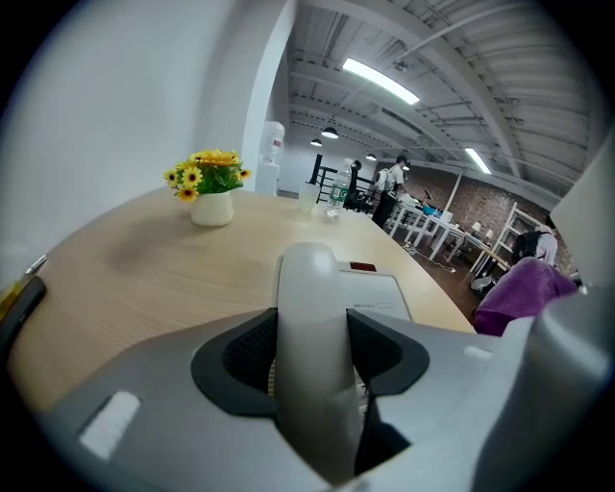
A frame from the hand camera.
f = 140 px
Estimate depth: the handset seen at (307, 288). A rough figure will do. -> Approx. 0.10 meters
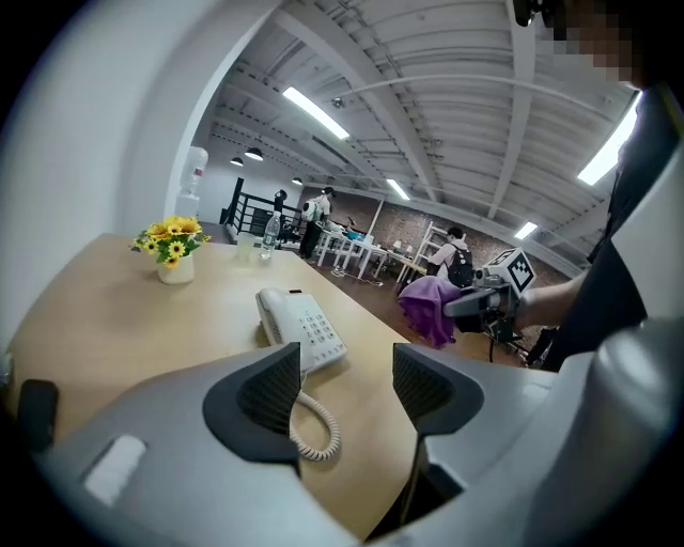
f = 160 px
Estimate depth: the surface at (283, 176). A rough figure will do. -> Approx. 5.37 meters
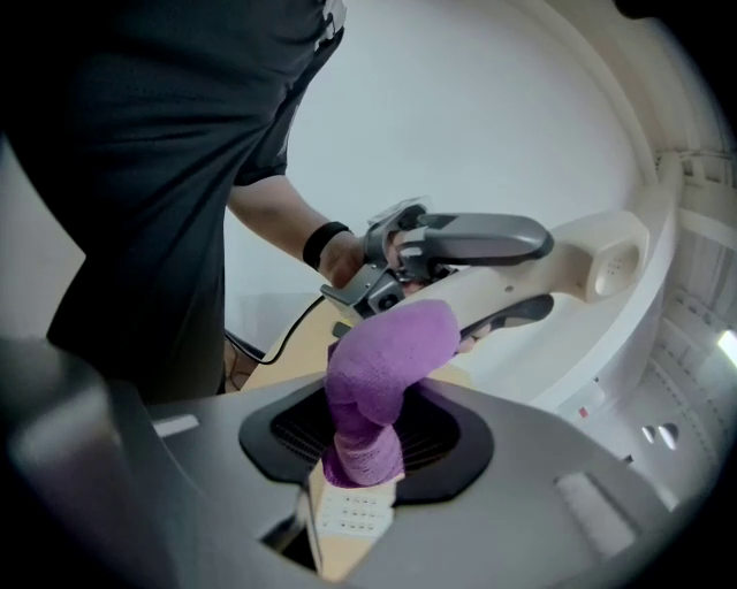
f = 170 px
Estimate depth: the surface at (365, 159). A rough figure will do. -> Approx. 0.54 meters
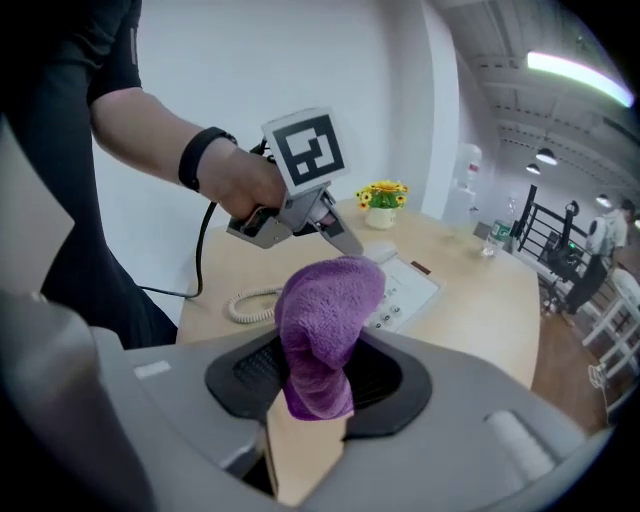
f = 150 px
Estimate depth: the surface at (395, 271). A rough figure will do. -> Approx. 0.25 meters
